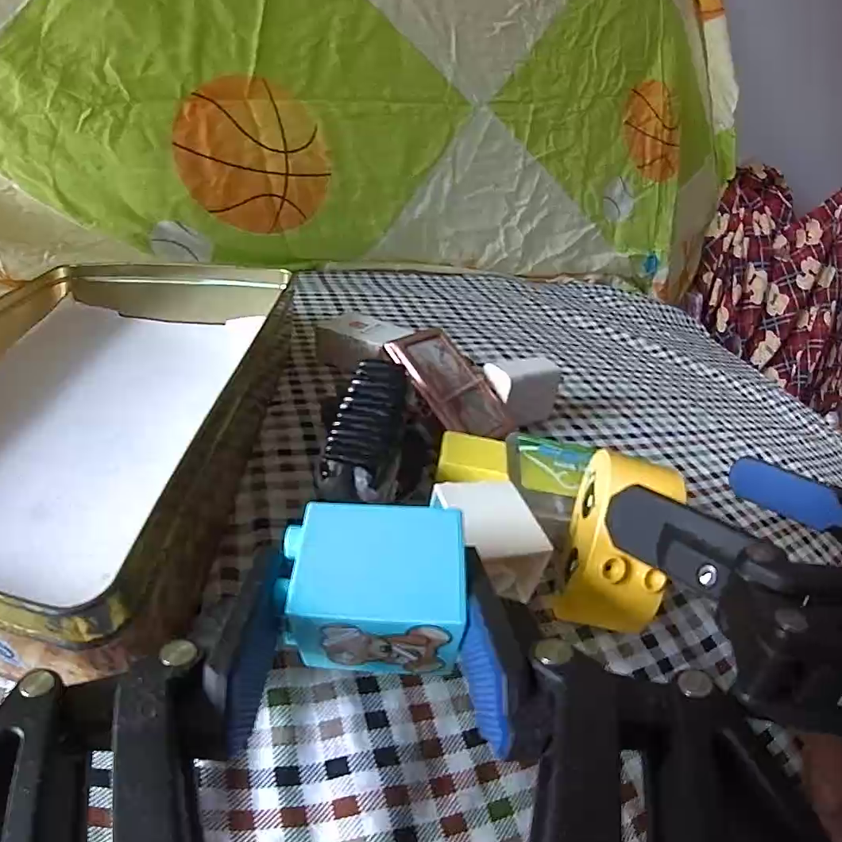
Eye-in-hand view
Tell me how far it is between the gold tin tray at (6, 635) and the light blue toy block at (377, 588). Give it in inches. No need to be exact.
4

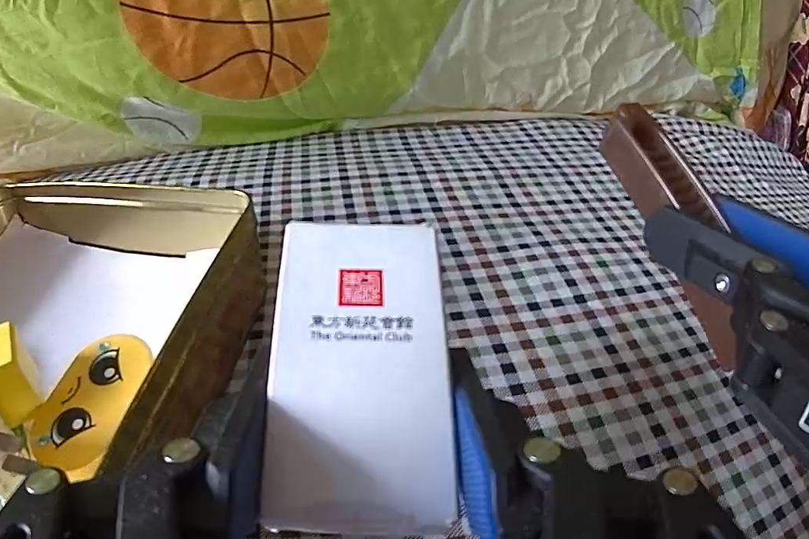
Tell me how far it is between the gold tin at (119, 216) and the white box at (360, 402). Give it in inches. No need to be exact.
8

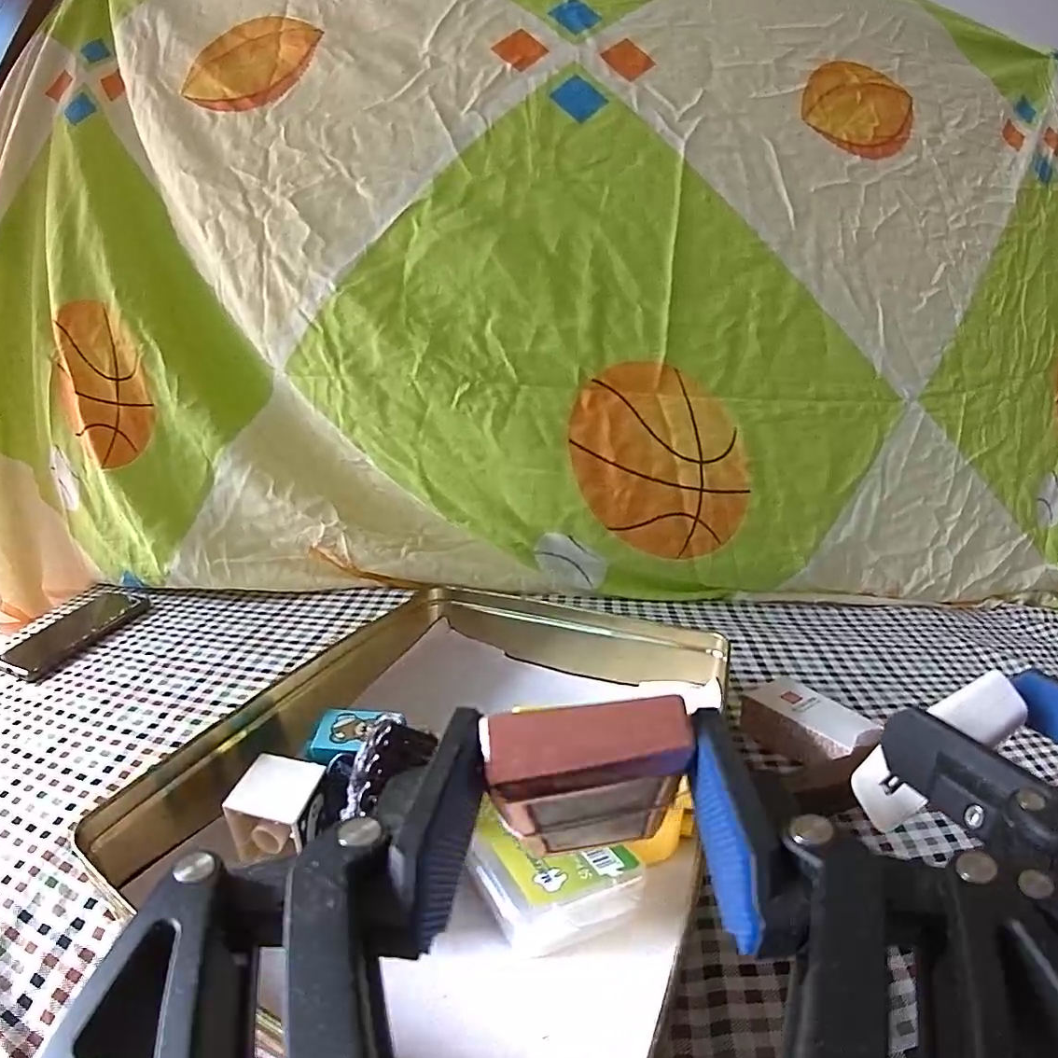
Tell me how far it is between the basketball-print sheet at (692, 266) and the small red-brown box at (573, 776). Give it in inches. No need to be exact.
16

